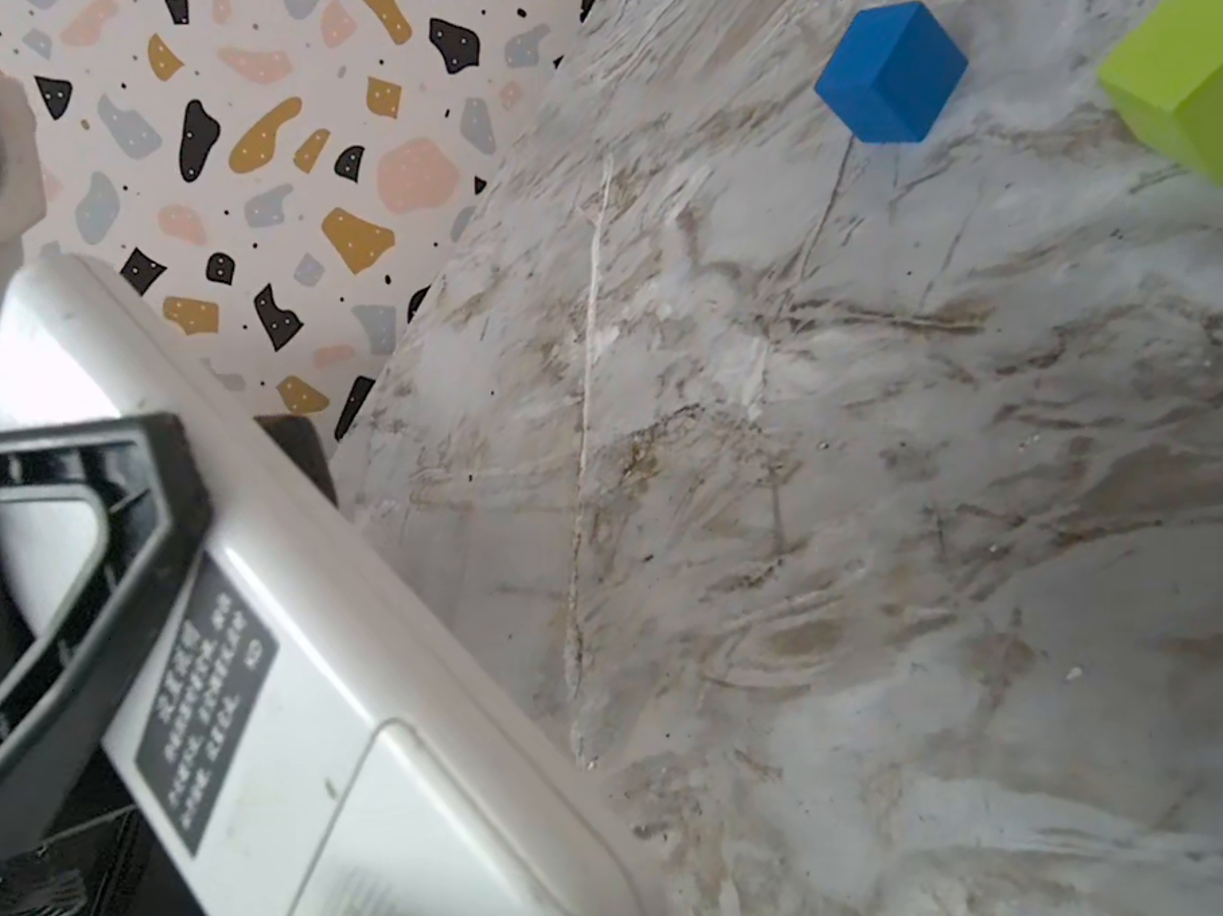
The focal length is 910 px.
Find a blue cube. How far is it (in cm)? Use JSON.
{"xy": [890, 73], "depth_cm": 29.7}
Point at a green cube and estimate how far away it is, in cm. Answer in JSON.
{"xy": [1219, 90], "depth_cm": 20.4}
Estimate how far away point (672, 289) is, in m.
0.40
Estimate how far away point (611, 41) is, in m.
0.57
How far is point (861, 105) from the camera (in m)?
0.31
